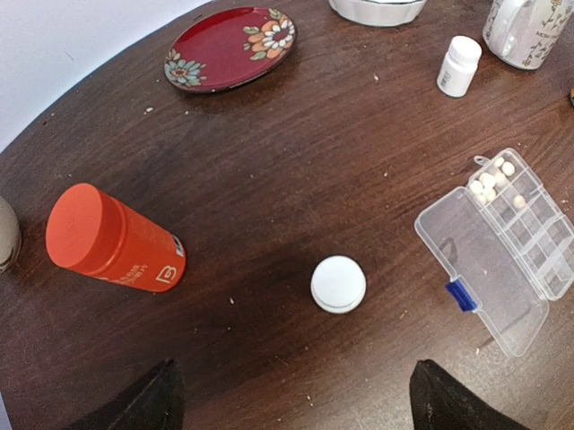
If the white bottle at (459, 67) had to go to where the orange bottle at (100, 239) is, what would the move be in the camera's left/right, up/down and forward/back directions? (in centimetres) Answer: 25.6 centimetres to the left, then 15.2 centimetres down, then 8.3 centimetres back
Horizontal direction for moving the white bowl at (368, 12) to the orange bottle at (100, 239)? (left/right) Answer: Left
To bring the plate at (228, 49) to the white bottle at (459, 67), should the robot move it toward the left or the right side of the image? Answer: Right
Depth from the camera, the orange bottle at (100, 239) as reference: is the plate at (228, 49) closer or farther? Answer: Farther
Is the white bowl at (368, 12) supposed to come closer to the camera or go farther from the camera to get to the orange bottle at (100, 239)? Answer: Closer
